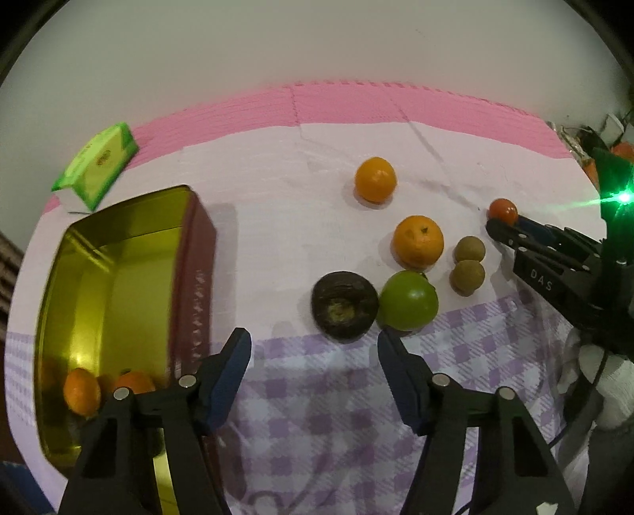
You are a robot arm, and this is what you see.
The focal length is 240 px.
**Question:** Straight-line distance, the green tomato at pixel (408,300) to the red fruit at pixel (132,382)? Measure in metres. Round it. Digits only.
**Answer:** 0.18

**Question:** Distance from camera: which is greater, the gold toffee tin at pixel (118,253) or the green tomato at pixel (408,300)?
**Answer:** gold toffee tin

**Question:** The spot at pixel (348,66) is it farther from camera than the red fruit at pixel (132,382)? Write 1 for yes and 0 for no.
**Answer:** 1

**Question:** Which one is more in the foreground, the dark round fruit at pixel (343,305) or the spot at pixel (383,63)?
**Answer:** dark round fruit at pixel (343,305)

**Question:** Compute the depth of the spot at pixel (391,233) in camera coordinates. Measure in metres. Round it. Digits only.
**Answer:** 0.19

